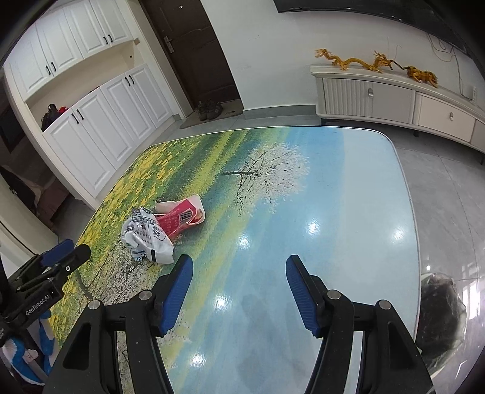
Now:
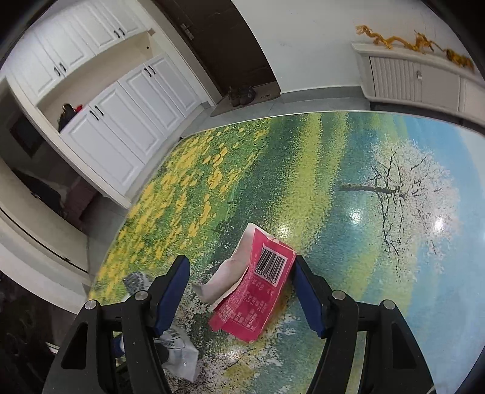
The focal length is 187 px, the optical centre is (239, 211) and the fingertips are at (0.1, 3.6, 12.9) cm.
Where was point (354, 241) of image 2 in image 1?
[219, 198]
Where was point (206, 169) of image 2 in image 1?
[157, 169]
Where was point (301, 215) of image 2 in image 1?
[196, 189]
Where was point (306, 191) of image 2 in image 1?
[203, 177]
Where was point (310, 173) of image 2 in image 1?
[209, 167]
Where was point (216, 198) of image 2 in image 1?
[159, 184]
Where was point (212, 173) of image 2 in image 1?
[160, 170]
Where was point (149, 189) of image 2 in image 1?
[120, 183]
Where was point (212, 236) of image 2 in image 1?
[153, 203]
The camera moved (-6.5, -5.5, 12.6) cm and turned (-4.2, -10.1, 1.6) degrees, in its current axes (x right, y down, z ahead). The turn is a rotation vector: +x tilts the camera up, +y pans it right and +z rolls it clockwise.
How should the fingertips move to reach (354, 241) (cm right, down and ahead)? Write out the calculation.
Match in image 1: (219, 198)
Lens distortion: too large to triangulate
Depth ~ 11.1 cm
Right of the camera ~ 8.0 cm
Down from the camera ~ 2.1 cm
Offset = (right, down, depth) - fingertips = (8.0, 2.1, 11.1) - (0.1, 3.6, 12.9) = (7.9, -1.5, -1.8) cm
Between the fingers? no
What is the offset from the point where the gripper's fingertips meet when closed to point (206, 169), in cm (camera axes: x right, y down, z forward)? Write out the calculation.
Match in image 1: (157, 169)
Lens distortion: too large to triangulate
Depth ~ 24.9 cm
Right of the camera ~ -4.5 cm
Down from the camera ~ -5.7 cm
Offset = (right, down, depth) - fingertips = (-4.5, -5.7, 24.9) - (0.1, 3.6, 12.9) = (-4.6, -9.3, 12.0) cm
Between the fingers? no
